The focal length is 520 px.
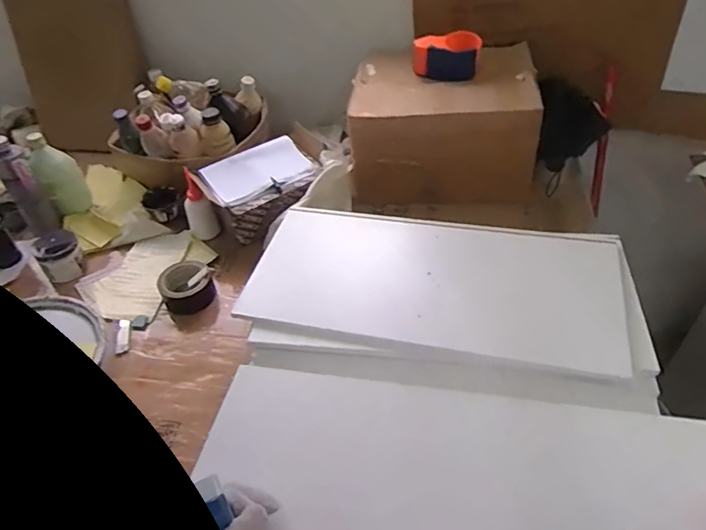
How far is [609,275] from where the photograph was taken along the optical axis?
0.795 metres

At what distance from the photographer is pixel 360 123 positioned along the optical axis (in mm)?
1005

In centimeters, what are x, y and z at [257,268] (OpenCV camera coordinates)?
(-16.6, 0.6, 90.7)

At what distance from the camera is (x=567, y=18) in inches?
42.33

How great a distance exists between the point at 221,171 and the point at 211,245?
157 mm

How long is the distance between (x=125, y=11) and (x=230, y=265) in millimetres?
644

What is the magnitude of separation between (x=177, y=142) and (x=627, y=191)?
1.060m

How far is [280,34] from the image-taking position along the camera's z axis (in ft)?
3.703

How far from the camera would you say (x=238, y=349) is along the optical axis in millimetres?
903

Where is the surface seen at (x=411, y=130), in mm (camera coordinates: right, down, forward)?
(116, -263, 1014)

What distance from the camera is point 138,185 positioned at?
1.199m

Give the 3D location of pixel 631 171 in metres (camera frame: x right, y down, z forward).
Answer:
(0.675, -0.227, 1.243)

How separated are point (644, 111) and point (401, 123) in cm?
59.0

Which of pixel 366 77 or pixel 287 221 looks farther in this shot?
pixel 366 77

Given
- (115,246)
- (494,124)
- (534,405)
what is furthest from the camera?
(115,246)

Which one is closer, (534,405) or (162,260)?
(534,405)

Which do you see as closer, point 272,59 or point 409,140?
point 409,140

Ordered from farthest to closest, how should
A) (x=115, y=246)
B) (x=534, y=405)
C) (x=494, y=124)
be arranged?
(x=115, y=246) → (x=494, y=124) → (x=534, y=405)

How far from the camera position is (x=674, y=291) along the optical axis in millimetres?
1365

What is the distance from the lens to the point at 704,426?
0.572 meters

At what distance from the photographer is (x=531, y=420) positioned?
67.0 cm

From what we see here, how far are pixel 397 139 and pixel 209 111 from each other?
0.388 m

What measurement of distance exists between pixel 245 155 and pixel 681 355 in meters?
1.268
